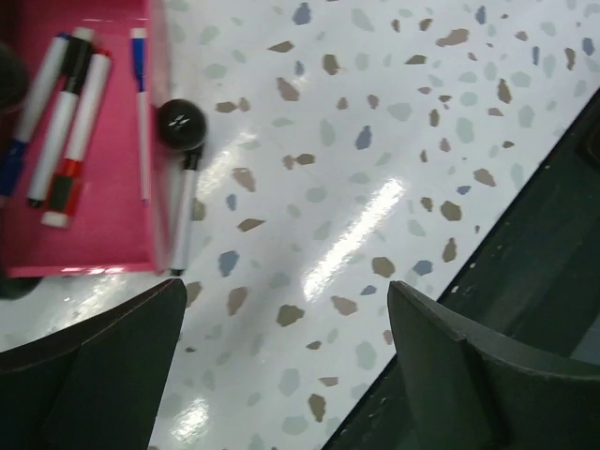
Tell me how far the end effector's fingertips are from the white pen @ (x=80, y=49).
(A) 51.6 cm
(B) 19.4 cm
(C) 83.9 cm
(D) 31.7 cm

B

The gripper tips — how far from the organizer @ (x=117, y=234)?
(A) 26.3 cm
(B) 13.8 cm
(C) 7.2 cm

B

how much further forward from the jaw tips to the blue marker @ (x=11, y=166)
(A) 25.5 cm
(B) 14.9 cm
(C) 8.7 cm
(D) 43.8 cm

C

